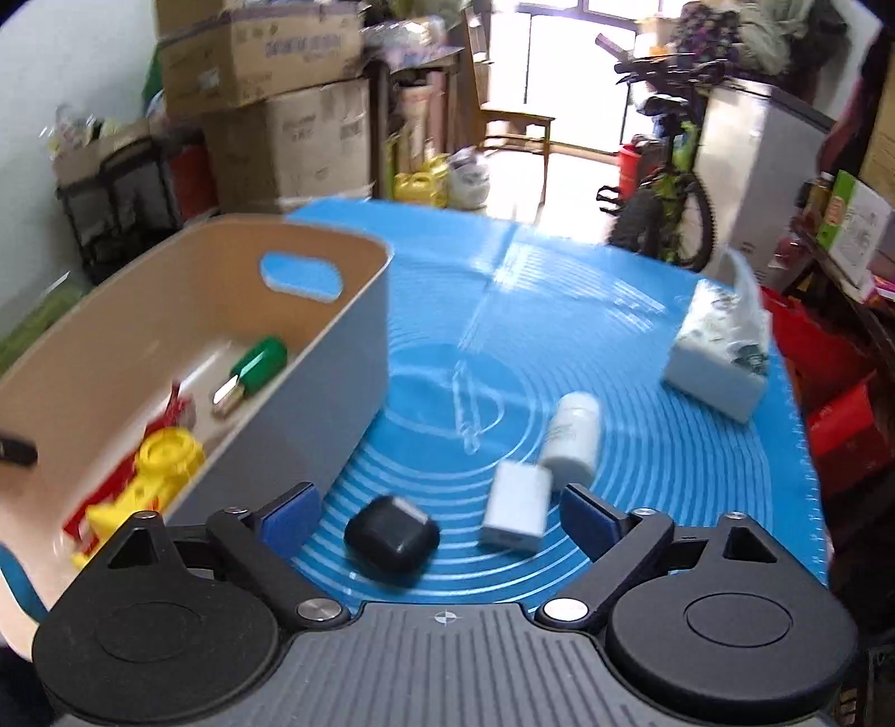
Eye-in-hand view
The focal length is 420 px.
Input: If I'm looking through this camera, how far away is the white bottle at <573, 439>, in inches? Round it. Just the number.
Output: 10
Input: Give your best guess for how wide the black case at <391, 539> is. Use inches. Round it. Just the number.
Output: 2
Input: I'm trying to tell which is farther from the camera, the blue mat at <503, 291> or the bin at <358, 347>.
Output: blue mat
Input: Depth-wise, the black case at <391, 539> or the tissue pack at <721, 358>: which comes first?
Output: black case
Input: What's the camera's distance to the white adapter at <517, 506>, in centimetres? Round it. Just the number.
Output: 24
